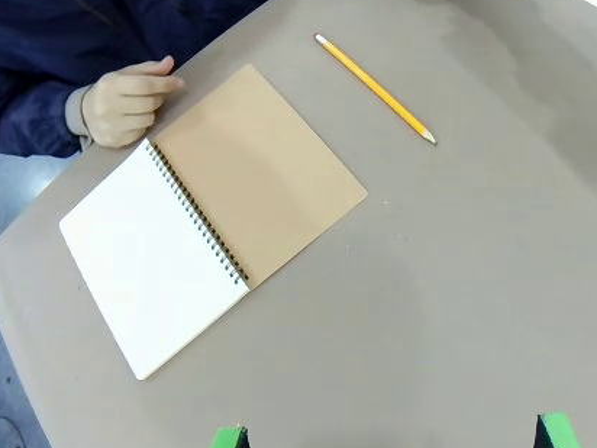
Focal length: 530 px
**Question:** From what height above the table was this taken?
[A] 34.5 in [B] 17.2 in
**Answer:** B

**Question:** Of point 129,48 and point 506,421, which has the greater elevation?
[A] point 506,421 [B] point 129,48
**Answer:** B

